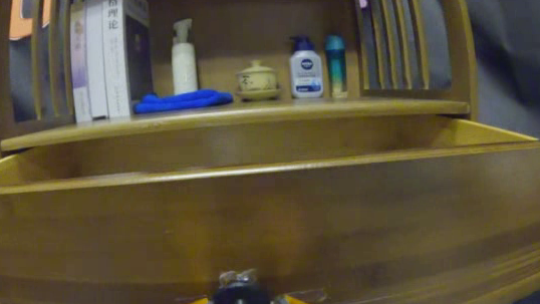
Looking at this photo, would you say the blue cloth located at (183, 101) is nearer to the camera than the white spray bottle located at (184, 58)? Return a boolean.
true

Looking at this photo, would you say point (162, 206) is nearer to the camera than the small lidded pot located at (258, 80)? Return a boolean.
true

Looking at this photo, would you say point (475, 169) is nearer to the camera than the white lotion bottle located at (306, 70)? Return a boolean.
true

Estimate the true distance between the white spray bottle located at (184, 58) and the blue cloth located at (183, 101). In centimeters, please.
The direct distance between the white spray bottle located at (184, 58) and the blue cloth located at (183, 101) works out to 13.7 cm.

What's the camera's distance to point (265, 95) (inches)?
The camera sees point (265, 95) at a depth of 22.0 in.

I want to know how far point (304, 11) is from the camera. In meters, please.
In camera coordinates, point (304, 11) has a depth of 0.599 m.

